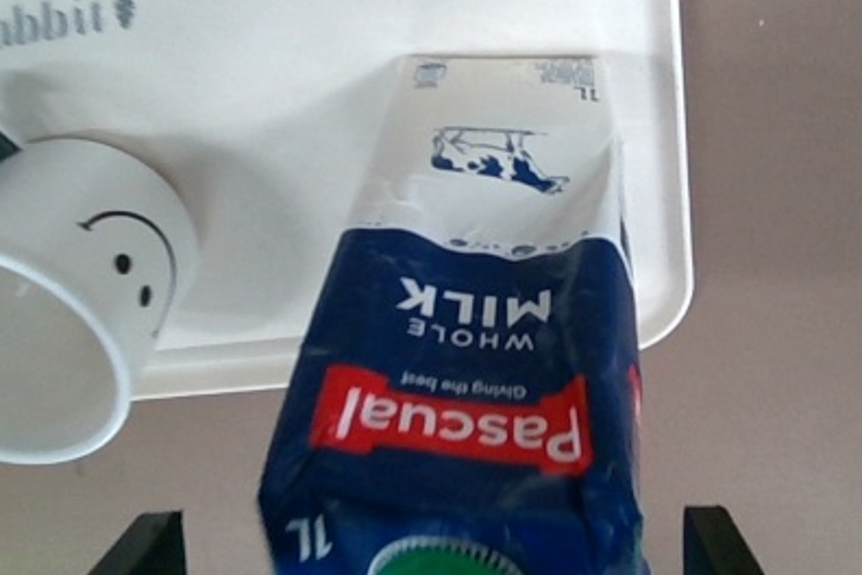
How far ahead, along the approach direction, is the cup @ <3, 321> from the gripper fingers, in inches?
6.0 in.
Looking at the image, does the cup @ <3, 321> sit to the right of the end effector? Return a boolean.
False
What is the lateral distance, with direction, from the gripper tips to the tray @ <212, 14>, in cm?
Something like 8.7 cm left.
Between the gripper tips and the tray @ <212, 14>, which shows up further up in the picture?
The tray @ <212, 14> is further up in the picture.
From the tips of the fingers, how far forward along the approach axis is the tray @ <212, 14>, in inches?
About 6.0 in, forward only.
